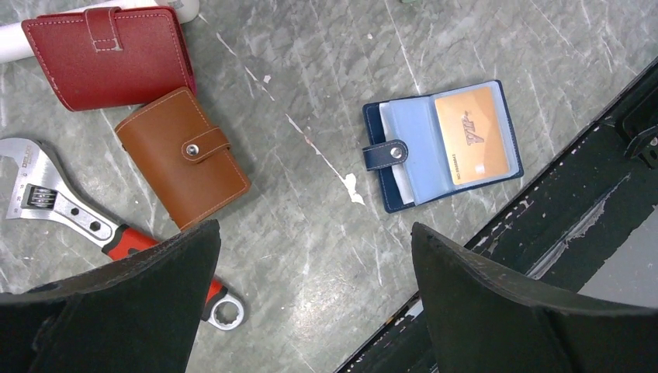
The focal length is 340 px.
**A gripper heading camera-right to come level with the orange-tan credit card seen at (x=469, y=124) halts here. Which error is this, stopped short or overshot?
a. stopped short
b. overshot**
a.

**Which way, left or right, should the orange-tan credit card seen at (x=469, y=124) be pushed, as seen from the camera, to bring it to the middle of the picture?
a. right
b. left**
b.

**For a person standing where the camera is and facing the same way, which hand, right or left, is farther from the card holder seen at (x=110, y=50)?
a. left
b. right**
b.

